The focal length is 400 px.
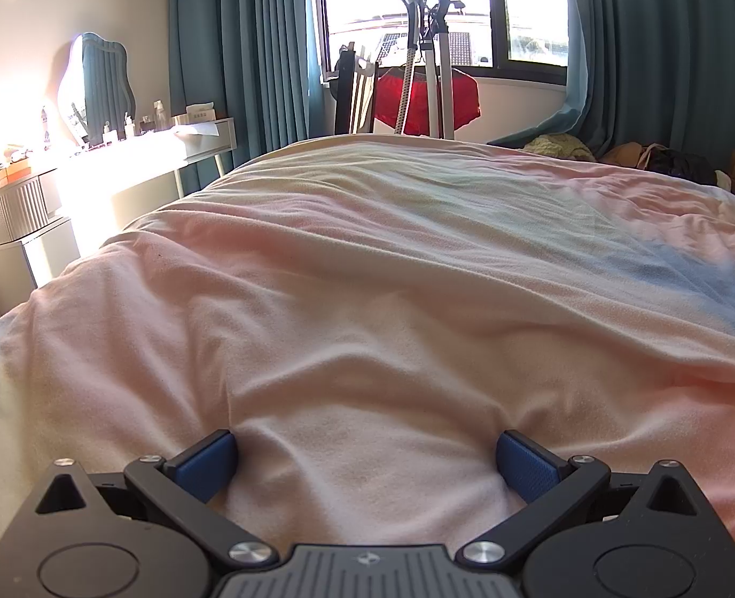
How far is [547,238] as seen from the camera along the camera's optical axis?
323 mm

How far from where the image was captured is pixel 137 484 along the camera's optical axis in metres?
0.075

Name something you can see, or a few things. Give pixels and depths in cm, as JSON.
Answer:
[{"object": "red garment", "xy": [462, 99], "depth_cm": 123.3}, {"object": "bed", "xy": [416, 267], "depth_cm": 21.2}]

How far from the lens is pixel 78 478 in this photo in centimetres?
6.9

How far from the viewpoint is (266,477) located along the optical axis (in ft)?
0.405

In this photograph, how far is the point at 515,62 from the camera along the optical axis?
1508 mm

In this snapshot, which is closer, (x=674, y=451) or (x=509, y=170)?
(x=674, y=451)

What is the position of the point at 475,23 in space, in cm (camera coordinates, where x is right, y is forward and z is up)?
(49.6, 150.5, 131.3)

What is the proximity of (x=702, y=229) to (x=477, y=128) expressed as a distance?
4.819ft

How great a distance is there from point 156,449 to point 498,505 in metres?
0.126

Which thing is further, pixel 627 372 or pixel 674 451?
pixel 627 372

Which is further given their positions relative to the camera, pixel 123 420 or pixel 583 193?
pixel 583 193

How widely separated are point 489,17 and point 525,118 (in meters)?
0.536

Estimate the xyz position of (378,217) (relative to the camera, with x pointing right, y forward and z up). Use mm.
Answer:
(10, 349, 72)

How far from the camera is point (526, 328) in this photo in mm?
180

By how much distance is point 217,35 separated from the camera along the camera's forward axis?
1559 millimetres

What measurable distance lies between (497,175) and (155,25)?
198.9cm

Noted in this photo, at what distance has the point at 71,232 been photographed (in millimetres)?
915
